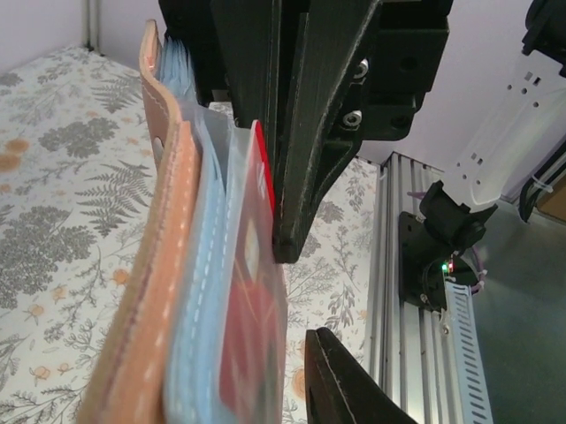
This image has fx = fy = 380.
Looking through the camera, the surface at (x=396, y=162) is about 846 mm away.
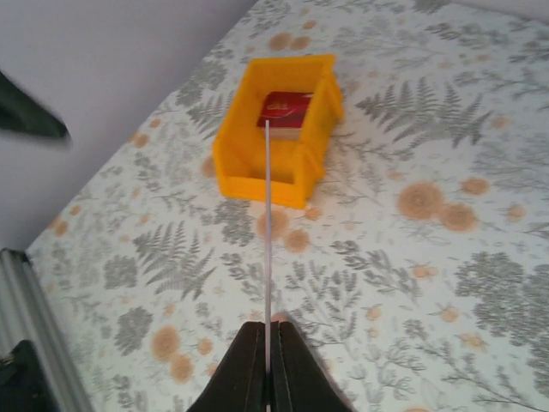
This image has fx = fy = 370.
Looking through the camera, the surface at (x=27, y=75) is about 536 mm away.
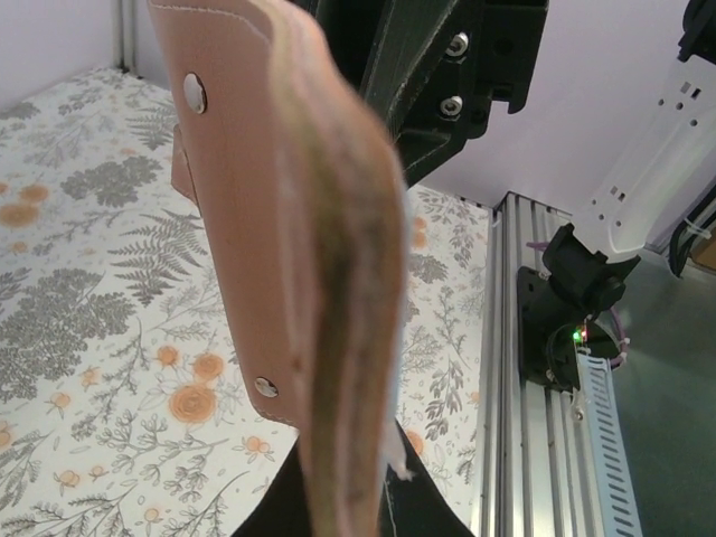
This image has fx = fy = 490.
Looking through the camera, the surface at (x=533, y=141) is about 803 mm away.
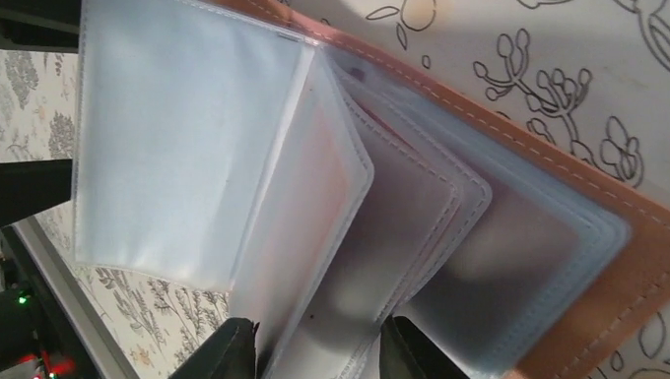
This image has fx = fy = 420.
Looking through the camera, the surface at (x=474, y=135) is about 95 mm away.
